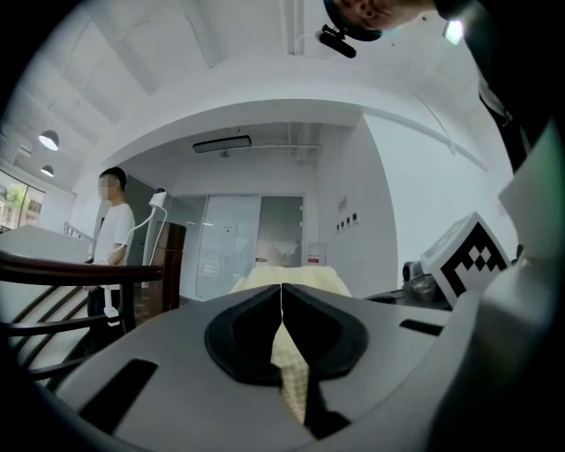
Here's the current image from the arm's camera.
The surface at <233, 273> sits 2.4 meters from the camera.
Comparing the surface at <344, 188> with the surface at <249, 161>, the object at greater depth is the surface at <249, 161>.
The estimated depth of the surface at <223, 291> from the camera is 2.4 meters.
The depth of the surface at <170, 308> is 0.6 meters.
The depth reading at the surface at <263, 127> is 2.3 meters.
